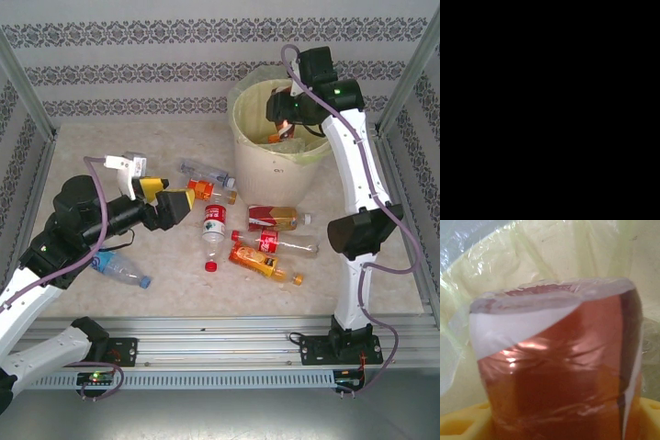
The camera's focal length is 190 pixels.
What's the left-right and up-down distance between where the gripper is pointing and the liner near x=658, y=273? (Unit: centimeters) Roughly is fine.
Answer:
8 centimeters right / 5 centimeters up
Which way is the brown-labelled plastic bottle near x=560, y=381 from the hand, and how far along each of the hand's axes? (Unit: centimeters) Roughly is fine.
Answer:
0 centimeters left / 3 centimeters up / 2 centimeters back
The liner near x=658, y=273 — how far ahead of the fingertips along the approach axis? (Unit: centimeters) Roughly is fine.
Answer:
approximately 10 centimeters
